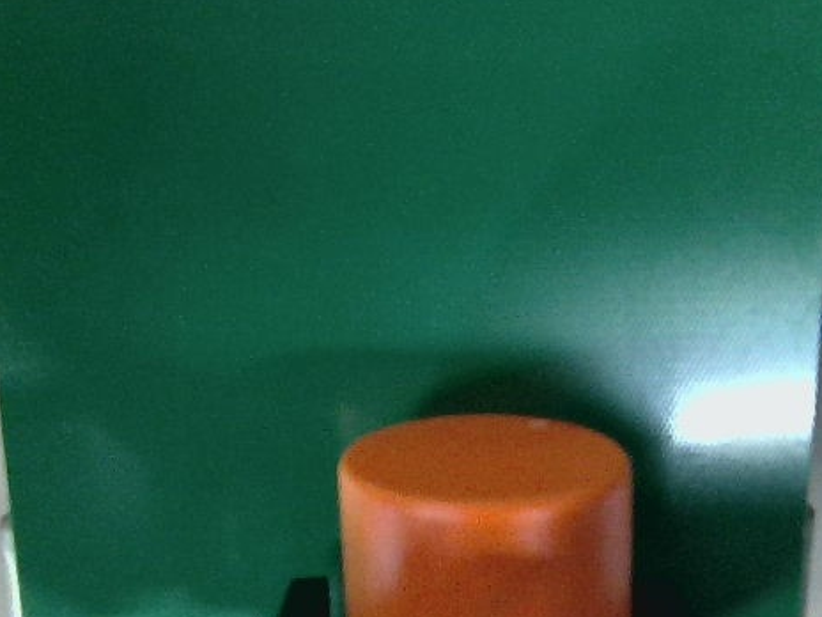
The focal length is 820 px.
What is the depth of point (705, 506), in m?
0.16
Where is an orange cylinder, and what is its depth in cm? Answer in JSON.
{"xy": [488, 523], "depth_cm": 11.1}
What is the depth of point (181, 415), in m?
0.15
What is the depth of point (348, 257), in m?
0.14
